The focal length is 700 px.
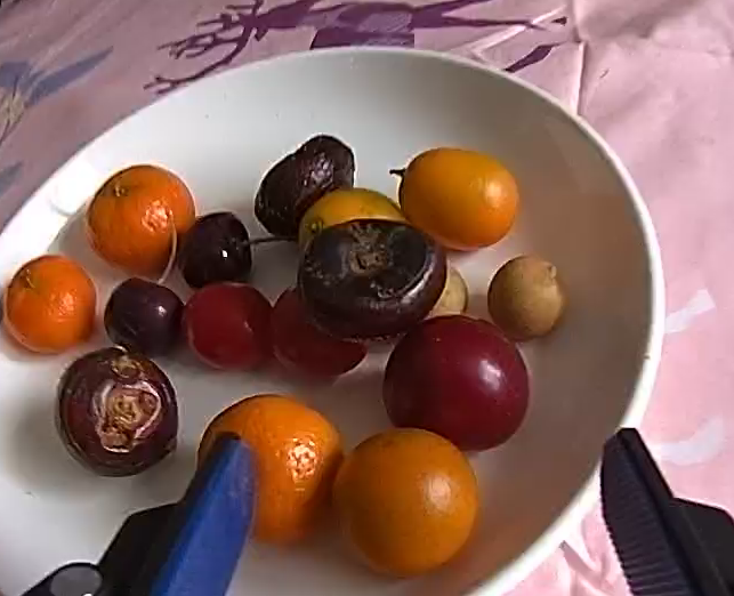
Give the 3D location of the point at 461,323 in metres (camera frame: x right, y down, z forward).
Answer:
(0.025, 0.007, 0.188)

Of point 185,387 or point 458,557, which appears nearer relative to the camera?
point 458,557

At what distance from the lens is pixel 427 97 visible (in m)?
0.280

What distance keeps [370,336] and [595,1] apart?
254mm

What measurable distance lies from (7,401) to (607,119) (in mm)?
266

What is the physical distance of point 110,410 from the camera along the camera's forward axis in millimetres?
204

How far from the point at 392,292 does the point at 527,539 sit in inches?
2.87

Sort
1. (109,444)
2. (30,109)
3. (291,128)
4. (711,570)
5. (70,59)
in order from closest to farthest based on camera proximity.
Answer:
(711,570)
(109,444)
(291,128)
(30,109)
(70,59)

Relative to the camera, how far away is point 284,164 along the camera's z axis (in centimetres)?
24.4

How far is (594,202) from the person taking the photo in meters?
0.221

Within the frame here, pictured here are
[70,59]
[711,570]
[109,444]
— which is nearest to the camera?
[711,570]

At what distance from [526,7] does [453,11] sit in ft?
0.131

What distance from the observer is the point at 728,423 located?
0.188 m

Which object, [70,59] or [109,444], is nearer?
[109,444]

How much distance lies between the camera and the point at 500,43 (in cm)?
32.4

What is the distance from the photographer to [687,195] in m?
0.244

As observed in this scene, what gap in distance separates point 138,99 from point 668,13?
284 mm

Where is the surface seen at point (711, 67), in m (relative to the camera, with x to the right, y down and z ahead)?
(0.155, -0.104, 0.279)

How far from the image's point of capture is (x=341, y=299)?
190 mm

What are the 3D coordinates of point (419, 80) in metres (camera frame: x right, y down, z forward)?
(0.021, -0.090, 0.282)

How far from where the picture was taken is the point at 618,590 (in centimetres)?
16.9

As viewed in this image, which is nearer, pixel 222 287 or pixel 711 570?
pixel 711 570

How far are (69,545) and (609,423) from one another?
6.63 inches
